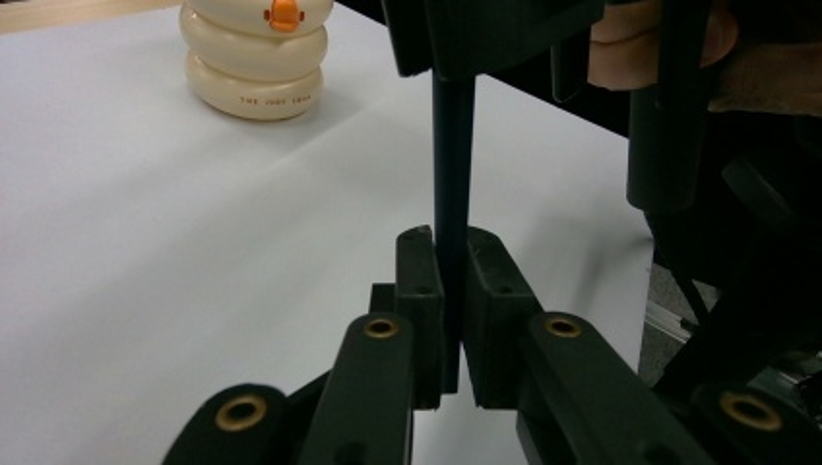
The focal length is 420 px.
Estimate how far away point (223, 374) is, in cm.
18.5
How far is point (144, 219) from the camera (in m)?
0.230
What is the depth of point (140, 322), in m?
0.190
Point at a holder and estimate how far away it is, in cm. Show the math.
Pixel: (256, 59)
Edge pixels: (187, 61), (322, 61)
Apparent size = 322 - 187 = 135 px
Actual size ≈ 9.5 cm
Depth = focal length · actual size / apparent size = 420 · 9.5 / 135 = 29.6 cm
